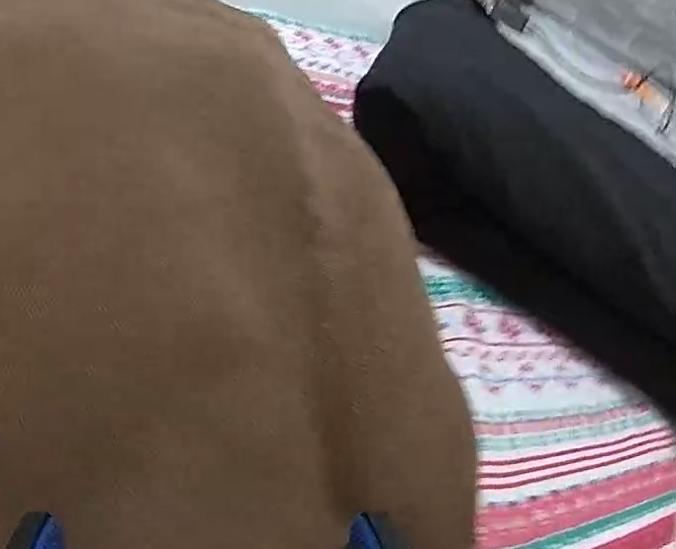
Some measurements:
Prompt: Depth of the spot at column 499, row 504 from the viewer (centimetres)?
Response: 19.4 cm

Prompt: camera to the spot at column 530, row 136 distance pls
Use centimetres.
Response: 28.9 cm

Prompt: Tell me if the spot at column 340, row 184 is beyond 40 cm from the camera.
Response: no

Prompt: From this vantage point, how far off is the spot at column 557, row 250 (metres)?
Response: 0.299 m

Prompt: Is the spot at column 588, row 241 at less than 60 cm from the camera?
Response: yes

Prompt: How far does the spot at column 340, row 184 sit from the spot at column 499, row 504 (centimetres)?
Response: 11.9 cm

